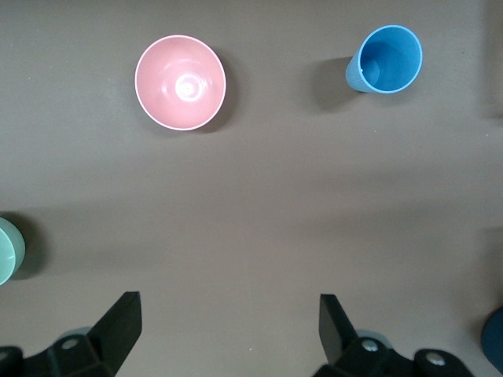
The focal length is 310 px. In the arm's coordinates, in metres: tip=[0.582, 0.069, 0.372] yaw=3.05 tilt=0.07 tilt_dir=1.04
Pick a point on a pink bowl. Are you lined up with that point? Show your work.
Pink bowl: pixel (181, 75)
Spot straight below the gripper: (251, 186)
Offset right in the picture ≈ -0.109 m
Offset up in the picture ≈ 0.185 m
Picture right, in the arm's axes = (cos(yaw), sin(yaw)) = (cos(3.05), sin(3.05)) = (-0.996, 0.091)
Picture up, in the arm's axes = (-sin(yaw), cos(yaw)) = (-0.091, -0.996)
Move = offset right * picture right + offset up * picture up = -0.109 * (-0.996, 0.091) + 0.185 * (-0.091, -0.996) = (0.092, -0.194) m
New position = tip + move = (0.582, 0.069) + (0.092, -0.194) = (0.674, -0.125) m
Length of the move = sqrt(0.092^2 + (-0.194)^2) = 0.215 m
Lined up (within 0.02 m)? 0.215 >= 0.02, so no
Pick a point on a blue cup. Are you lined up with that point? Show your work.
Blue cup: pixel (387, 63)
Spot straight below the gripper: (251, 186)
Offset right in the picture ≈ 0.211 m
Offset up in the picture ≈ 0.195 m
Picture right, in the arm's axes = (cos(yaw), sin(yaw)) = (cos(3.05), sin(3.05)) = (-0.996, 0.091)
Picture up, in the arm's axes = (-sin(yaw), cos(yaw)) = (-0.091, -0.996)
Move = offset right * picture right + offset up * picture up = 0.211 * (-0.996, 0.091) + 0.195 * (-0.091, -0.996) = (-0.228, -0.175) m
New position = tip + move = (0.582, 0.069) + (-0.228, -0.175) = (0.354, -0.106) m
Length of the move = sqrt((-0.228)^2 + (-0.175)^2) = 0.287 m
Lined up (within 0.02 m)? 0.287 >= 0.02, so no
